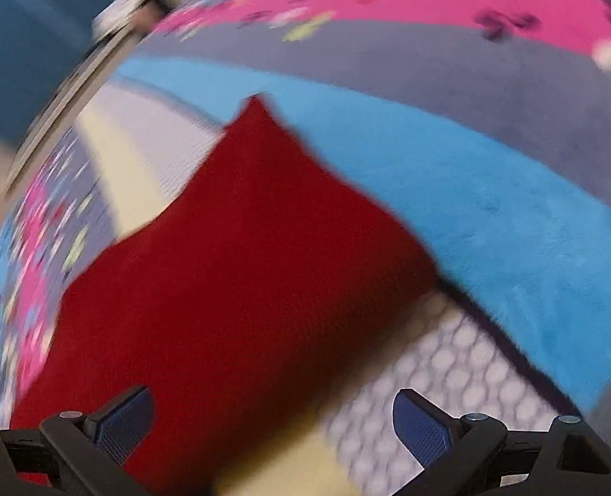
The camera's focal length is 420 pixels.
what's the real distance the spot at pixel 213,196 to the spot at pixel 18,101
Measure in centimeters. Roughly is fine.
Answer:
257 cm.
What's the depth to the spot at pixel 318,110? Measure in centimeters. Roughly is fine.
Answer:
42 cm.
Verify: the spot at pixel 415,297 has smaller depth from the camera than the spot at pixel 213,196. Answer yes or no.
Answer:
Yes.
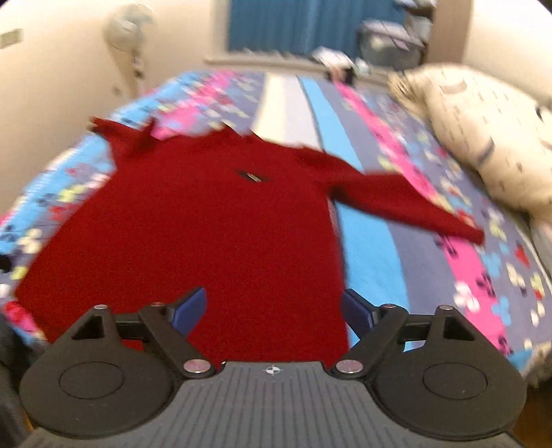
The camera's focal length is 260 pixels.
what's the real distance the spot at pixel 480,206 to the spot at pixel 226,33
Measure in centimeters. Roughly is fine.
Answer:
270 cm.
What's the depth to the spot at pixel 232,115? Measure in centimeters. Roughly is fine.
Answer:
84 cm.
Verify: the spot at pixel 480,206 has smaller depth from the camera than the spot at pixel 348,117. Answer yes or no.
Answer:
Yes.
